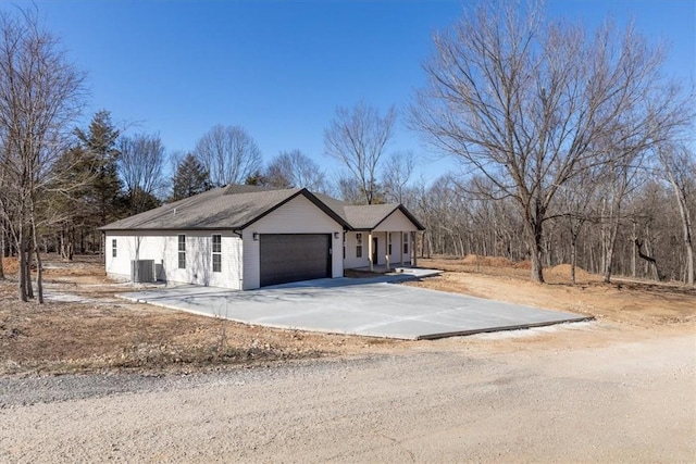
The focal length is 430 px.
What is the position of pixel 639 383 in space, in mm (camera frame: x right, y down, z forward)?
(3767, 1950, 5590)

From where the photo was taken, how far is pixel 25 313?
35.2ft

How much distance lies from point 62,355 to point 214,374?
2842 mm

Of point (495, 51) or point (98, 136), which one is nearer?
point (495, 51)

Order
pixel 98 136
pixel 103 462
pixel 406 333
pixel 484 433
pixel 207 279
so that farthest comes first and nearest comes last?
1. pixel 98 136
2. pixel 207 279
3. pixel 406 333
4. pixel 484 433
5. pixel 103 462

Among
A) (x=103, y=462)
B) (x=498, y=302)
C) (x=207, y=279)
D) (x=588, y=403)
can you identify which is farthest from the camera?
(x=207, y=279)

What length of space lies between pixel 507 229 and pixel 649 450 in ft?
134

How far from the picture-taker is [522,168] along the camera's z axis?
18438mm

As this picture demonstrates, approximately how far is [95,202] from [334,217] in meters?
22.6

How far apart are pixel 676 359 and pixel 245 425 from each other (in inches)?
277

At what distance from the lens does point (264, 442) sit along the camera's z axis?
3619 mm

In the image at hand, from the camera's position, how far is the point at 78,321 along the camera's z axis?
9.84 meters

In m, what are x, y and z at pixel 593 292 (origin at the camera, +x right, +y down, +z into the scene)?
(9.93, 2.47, 17.55)

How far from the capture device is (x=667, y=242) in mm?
33656

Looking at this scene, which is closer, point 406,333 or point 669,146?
point 406,333

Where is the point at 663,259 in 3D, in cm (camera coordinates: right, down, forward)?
(2524, 217, 3462)

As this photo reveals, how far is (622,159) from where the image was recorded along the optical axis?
1794 centimetres

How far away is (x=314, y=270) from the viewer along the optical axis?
18672 mm

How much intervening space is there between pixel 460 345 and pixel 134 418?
18.6ft

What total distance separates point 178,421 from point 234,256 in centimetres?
1198

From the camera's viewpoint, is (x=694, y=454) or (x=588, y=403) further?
(x=588, y=403)

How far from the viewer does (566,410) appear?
14.8ft

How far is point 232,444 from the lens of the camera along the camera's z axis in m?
3.56
